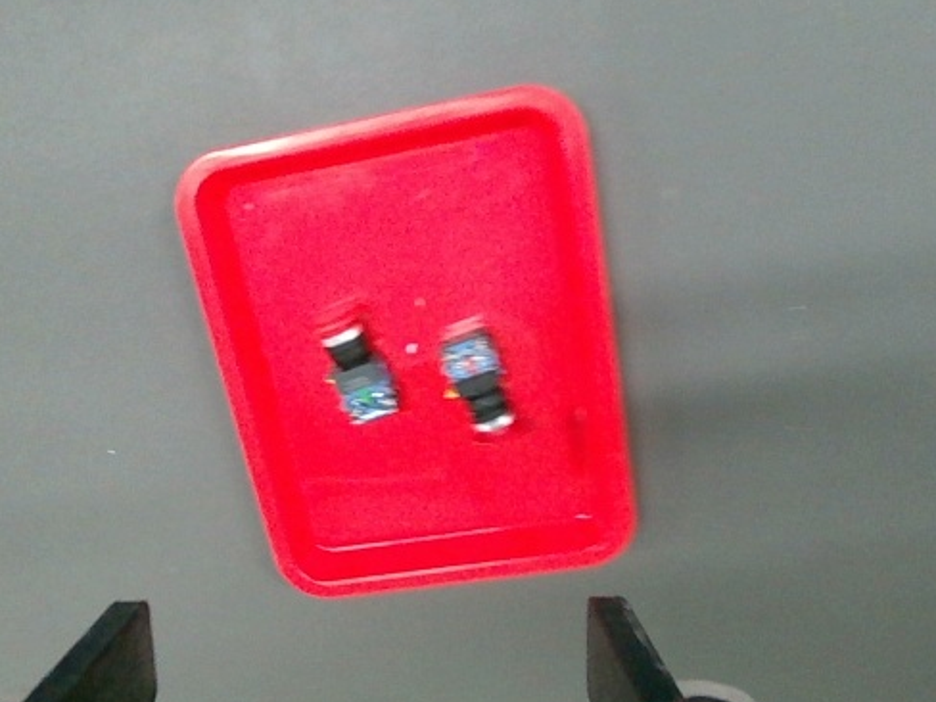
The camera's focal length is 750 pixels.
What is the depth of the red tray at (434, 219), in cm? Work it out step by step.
Real span ≈ 33.3 cm
Opposite edges: (371, 120), (463, 579)
Apparent span = √((463 − 371)² + (579 − 120)²) = 468 px
Depth = focal length × real span ÷ apparent span = 750 × 33.3 ÷ 468 = 53.4 cm
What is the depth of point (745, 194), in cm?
47.8
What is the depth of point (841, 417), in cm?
51.7
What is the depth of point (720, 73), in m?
0.457
